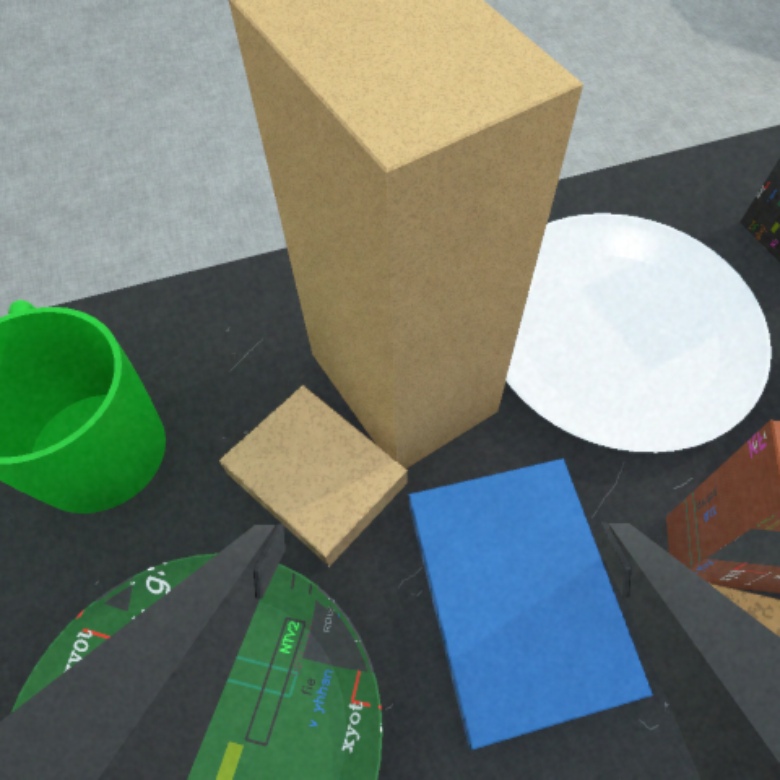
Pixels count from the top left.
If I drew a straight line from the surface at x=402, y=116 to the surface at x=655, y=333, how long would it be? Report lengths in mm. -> About 293 mm.
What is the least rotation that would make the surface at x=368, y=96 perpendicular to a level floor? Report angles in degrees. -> About 90 deg.
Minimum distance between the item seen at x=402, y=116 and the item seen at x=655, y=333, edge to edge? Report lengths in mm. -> About 10 mm.
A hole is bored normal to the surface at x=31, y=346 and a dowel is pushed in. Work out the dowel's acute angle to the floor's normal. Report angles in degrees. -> About 87 deg.
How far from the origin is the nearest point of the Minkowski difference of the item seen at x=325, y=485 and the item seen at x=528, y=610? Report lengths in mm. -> About 9 mm.
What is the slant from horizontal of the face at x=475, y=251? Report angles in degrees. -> About 90 deg.
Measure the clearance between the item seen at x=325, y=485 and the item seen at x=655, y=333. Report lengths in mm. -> About 84 mm.
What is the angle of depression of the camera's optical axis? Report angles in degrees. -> About 61 deg.
